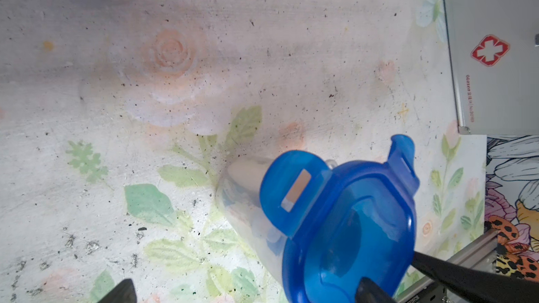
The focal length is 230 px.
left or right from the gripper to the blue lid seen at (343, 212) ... Right
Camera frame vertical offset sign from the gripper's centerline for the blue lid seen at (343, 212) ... Up
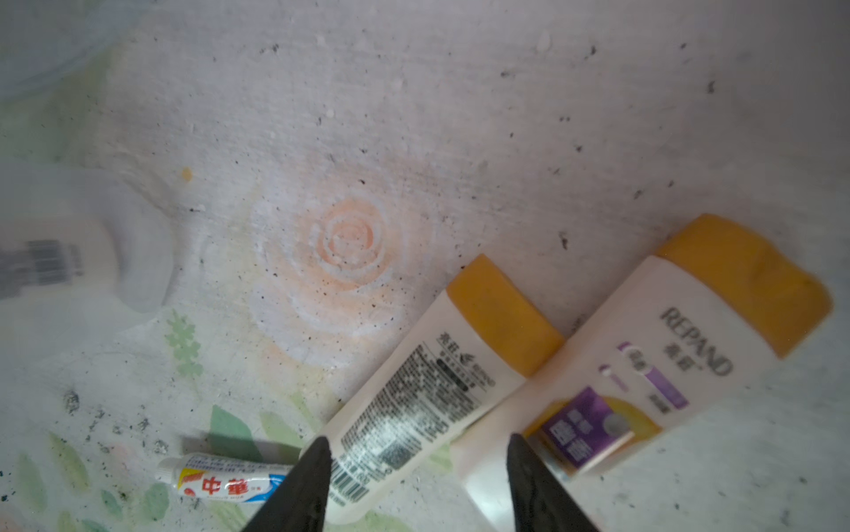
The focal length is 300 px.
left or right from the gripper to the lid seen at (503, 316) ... Right
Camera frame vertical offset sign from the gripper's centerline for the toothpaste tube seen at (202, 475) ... Down
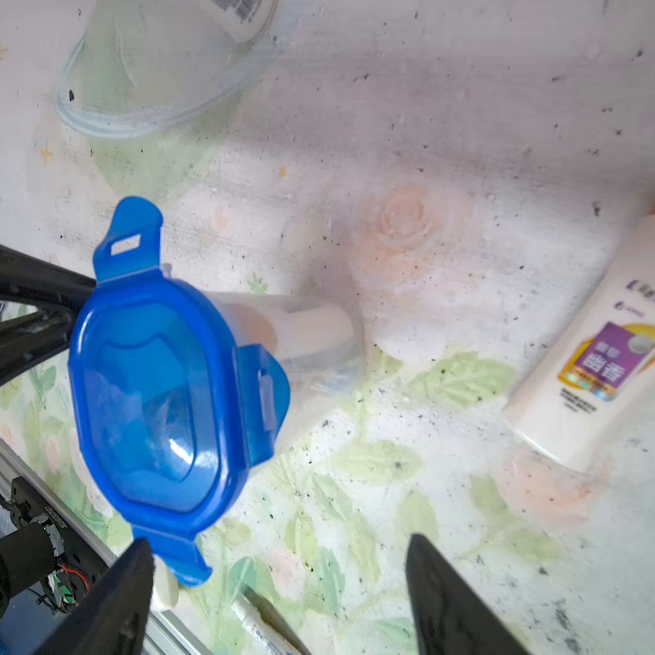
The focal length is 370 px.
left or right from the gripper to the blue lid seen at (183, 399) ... Left
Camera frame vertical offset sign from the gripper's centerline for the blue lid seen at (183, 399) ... Up
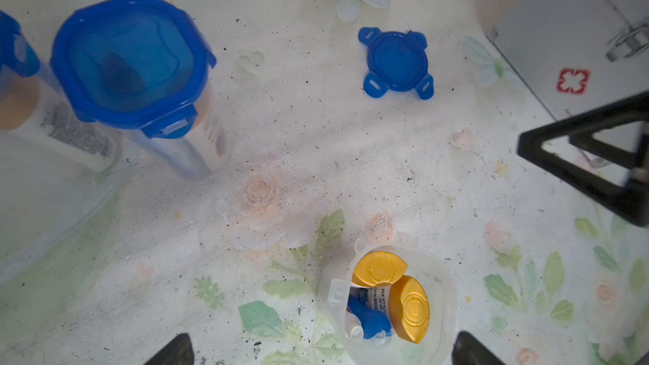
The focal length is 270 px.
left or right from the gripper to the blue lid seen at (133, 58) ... Left
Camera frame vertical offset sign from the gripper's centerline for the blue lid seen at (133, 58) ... Up
